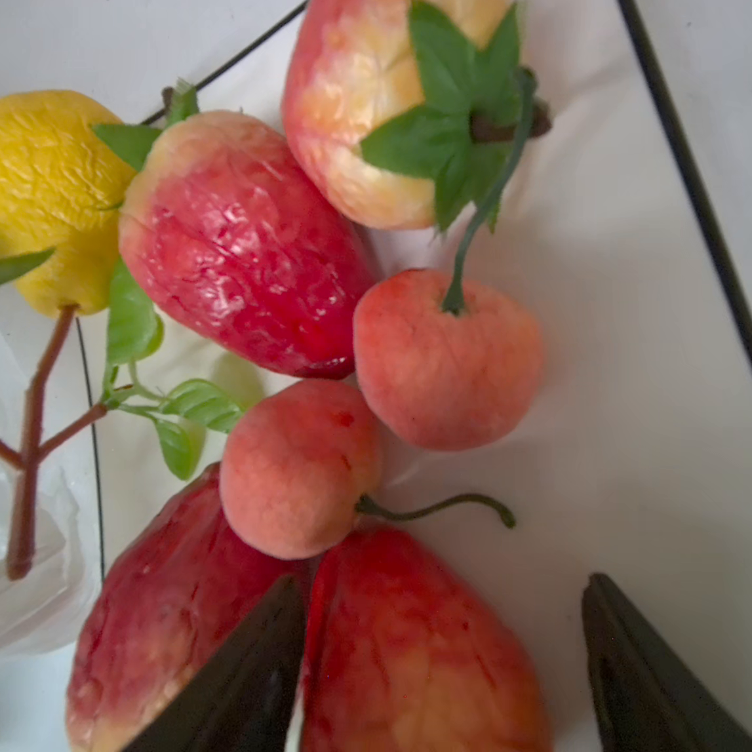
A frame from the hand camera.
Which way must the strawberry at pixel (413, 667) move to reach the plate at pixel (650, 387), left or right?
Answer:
Right
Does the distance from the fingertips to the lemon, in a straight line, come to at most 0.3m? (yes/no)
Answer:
Yes
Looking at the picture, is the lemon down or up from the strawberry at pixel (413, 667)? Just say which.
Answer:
Up
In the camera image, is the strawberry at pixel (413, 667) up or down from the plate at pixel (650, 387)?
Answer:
Down
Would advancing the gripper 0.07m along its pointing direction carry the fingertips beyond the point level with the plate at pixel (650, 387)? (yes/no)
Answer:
Yes
